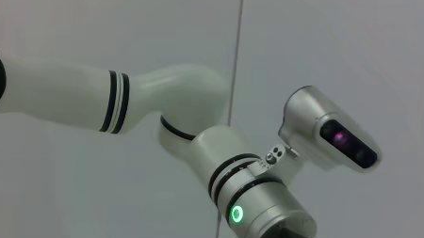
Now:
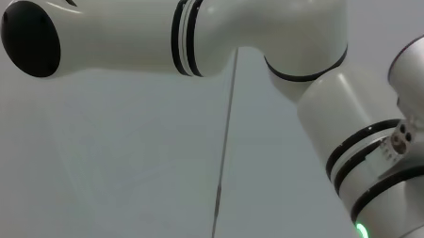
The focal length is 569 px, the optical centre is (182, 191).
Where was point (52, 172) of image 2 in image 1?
[52, 181]
